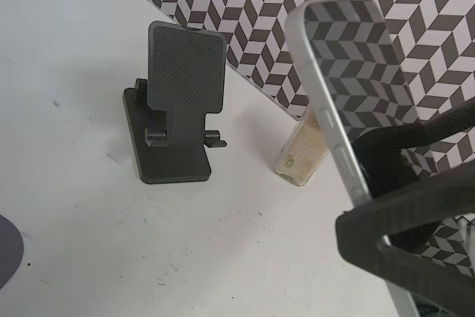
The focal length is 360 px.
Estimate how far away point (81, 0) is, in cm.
45.7
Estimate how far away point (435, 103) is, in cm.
49.9
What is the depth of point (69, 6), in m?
0.44
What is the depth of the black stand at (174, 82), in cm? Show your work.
True span ≈ 13.8 cm
Edges: (174, 25), (175, 182)
Span in pixels = sqrt((175 - 174)^2 + (182 - 25)^2) = 157 px
Distance from the camera = focal length * true span / span in pixels = 360 * 13.8 / 157 = 31.6 cm
